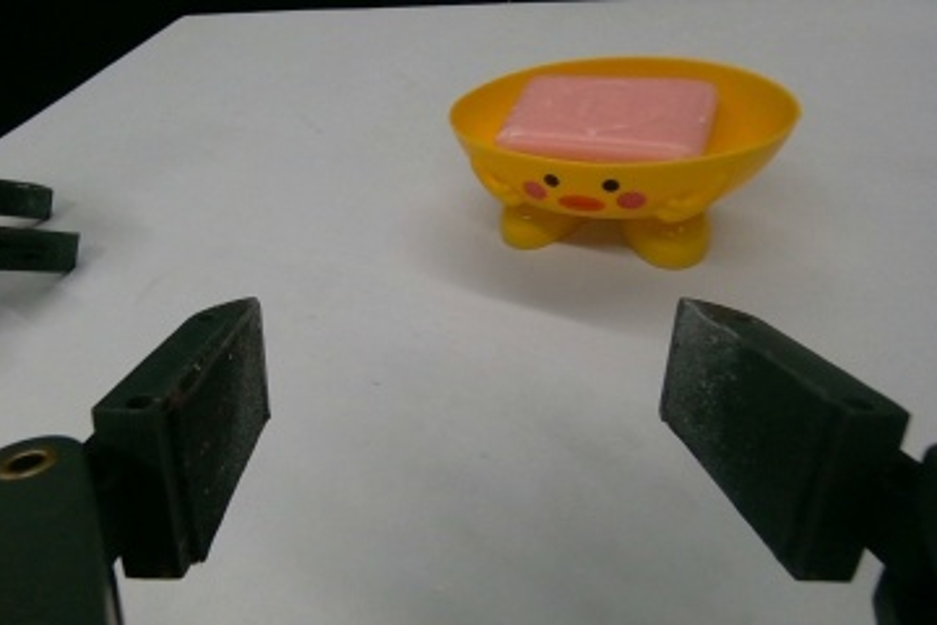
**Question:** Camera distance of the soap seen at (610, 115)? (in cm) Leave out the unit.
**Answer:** 21.2

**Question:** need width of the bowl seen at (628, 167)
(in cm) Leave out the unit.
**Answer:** 10.4

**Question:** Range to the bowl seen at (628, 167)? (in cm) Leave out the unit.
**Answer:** 18.9

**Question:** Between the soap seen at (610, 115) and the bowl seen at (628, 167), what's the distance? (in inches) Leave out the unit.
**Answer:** 1.3

